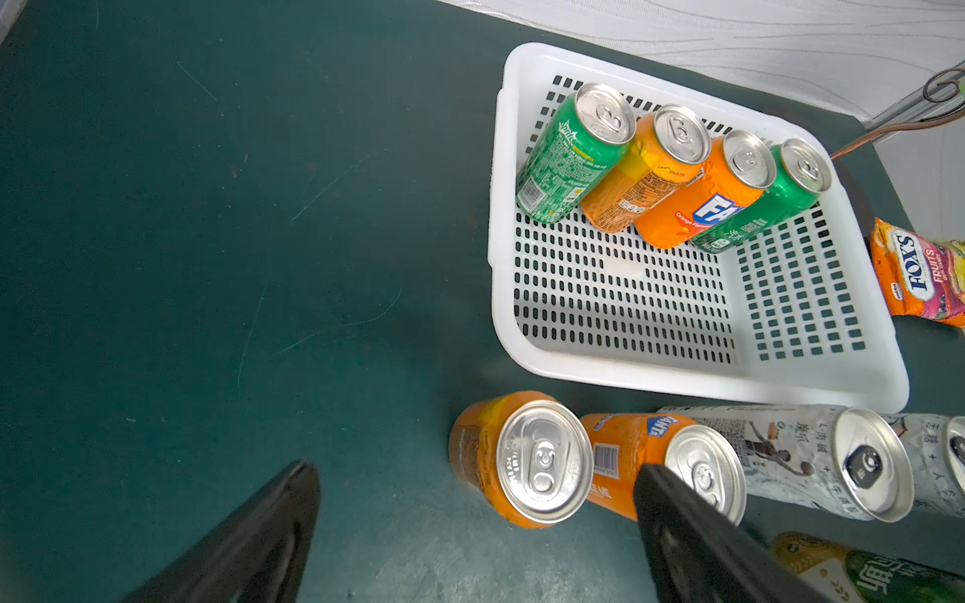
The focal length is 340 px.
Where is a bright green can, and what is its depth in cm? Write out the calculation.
Pixel: (591, 128)
Edge pixels: (546, 128), (600, 179)
Size in pixels = sqrt((600 - 546)^2 + (179 - 128)^2) = 74 px
Actual size: about 5.9 cm
Depth = focal length * actual size / size in pixels = 340 * 5.9 / 74 = 27.1 cm
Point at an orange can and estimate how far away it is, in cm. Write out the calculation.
Pixel: (520, 455)
Edge pixels: (487, 500), (564, 407)
Size in pixels = sqrt((564 - 487)^2 + (500 - 407)^2) = 121 px
Actual size: about 6.1 cm
Depth = focal length * actual size / size in pixels = 340 * 6.1 / 121 = 17.1 cm
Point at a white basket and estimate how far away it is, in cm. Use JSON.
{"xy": [762, 321], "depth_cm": 34.9}
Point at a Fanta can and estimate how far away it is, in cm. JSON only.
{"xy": [635, 440], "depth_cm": 20.9}
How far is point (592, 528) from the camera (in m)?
0.28
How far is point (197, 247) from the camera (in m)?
0.27
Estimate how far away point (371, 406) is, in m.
0.27
